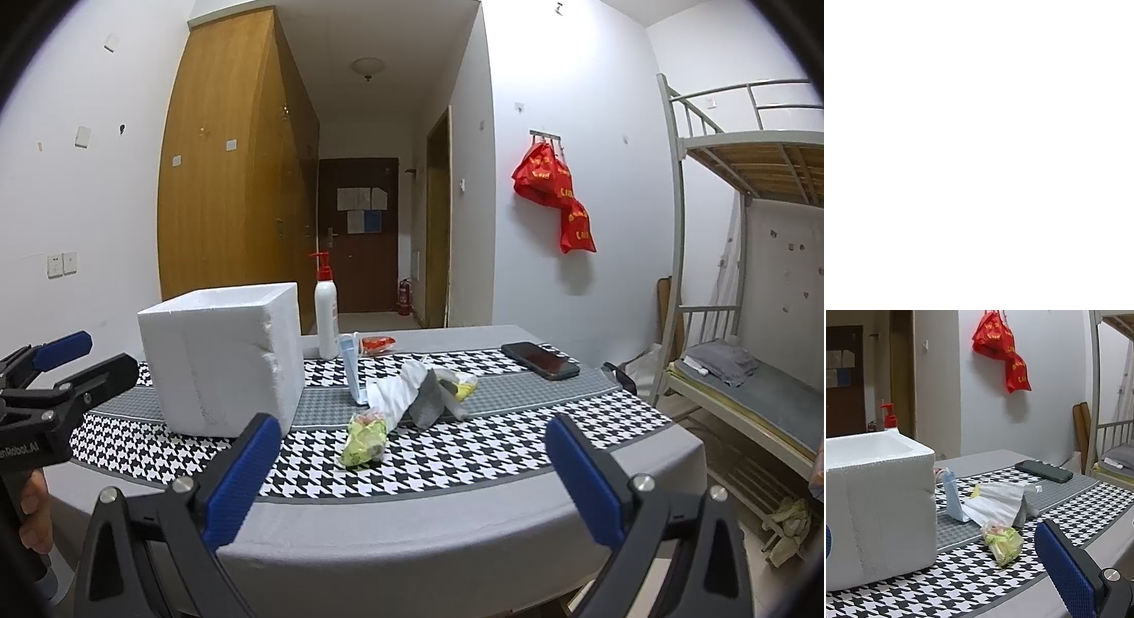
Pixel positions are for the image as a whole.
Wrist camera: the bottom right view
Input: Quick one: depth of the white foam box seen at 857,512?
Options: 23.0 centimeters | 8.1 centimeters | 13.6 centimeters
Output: 23.0 centimeters
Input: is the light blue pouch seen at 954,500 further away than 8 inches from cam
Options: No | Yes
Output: Yes
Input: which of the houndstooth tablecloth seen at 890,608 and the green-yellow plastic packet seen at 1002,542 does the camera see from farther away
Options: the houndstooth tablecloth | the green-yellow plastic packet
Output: the green-yellow plastic packet
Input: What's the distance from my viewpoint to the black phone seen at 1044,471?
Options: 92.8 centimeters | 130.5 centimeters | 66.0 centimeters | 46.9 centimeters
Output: 66.0 centimeters
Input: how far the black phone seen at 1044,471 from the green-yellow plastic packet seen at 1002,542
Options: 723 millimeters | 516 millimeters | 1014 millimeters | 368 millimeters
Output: 368 millimeters
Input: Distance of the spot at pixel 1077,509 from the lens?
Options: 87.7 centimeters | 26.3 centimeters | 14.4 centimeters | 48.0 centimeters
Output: 48.0 centimeters
